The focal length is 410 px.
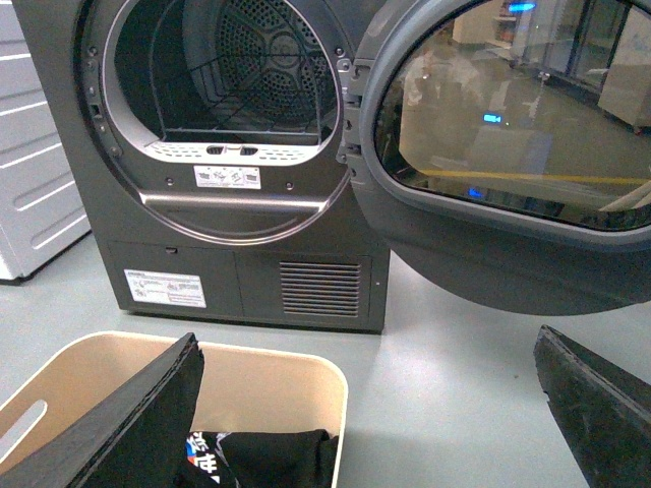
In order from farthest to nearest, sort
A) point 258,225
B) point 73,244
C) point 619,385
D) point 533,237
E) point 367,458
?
point 73,244, point 258,225, point 367,458, point 533,237, point 619,385

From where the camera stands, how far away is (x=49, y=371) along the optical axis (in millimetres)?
448

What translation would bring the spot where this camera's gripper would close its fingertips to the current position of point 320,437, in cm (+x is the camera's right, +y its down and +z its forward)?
(-1.4, 21.2, 40.2)

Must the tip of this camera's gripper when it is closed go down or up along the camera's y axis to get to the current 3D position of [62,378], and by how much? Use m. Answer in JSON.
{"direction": "down", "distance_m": 0.128}

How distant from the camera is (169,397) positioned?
0.266ft

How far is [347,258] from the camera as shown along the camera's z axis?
746 millimetres

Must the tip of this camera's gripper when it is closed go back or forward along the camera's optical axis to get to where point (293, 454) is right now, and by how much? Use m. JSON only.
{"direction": "forward", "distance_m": 0.405}

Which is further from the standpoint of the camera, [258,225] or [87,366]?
[258,225]

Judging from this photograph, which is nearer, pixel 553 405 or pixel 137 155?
pixel 553 405

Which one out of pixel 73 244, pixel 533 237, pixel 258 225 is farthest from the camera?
pixel 73 244

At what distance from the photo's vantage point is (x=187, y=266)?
800 mm

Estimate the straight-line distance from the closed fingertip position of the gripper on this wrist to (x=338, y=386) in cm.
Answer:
40.3

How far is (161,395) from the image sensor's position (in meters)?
0.078

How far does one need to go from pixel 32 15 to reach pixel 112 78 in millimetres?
125

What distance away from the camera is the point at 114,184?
0.736 meters

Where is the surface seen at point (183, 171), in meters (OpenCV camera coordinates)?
(-0.253, -0.139, 0.720)

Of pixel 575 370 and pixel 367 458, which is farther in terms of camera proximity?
pixel 367 458

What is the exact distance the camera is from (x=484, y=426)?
65.2 cm

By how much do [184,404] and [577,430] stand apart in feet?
0.274

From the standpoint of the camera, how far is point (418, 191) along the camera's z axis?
508 mm

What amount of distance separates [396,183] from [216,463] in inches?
17.62

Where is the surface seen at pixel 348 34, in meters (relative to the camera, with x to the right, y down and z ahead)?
(0.031, -0.292, 0.546)

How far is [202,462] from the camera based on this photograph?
1.812 ft

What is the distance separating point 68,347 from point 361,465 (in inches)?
16.83

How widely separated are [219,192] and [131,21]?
31.0 centimetres

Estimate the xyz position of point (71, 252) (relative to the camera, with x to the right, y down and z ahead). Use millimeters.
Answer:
(-753, 10, 1190)

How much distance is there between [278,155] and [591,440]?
27.15 inches
